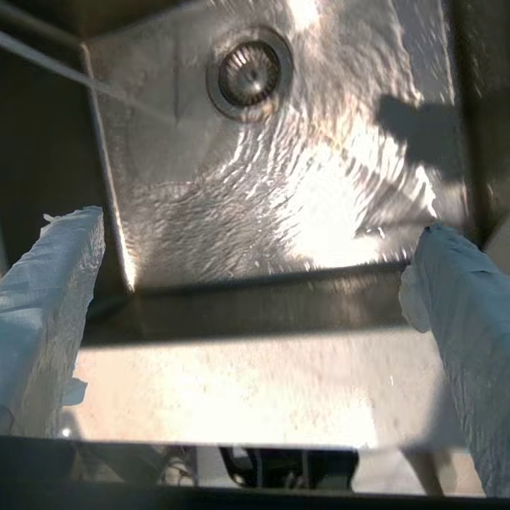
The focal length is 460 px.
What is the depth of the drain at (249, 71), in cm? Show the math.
Real size ≈ 11.6 cm
Edges: (249, 29), (249, 121)
Apparent size = 121 - 29 = 92 px
Distance from the camera = focal length × real size / apparent size = 460 × 11.6 / 92 = 58.0 cm
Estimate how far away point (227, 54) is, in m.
0.605
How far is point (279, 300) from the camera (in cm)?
52.7
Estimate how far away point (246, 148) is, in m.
0.613
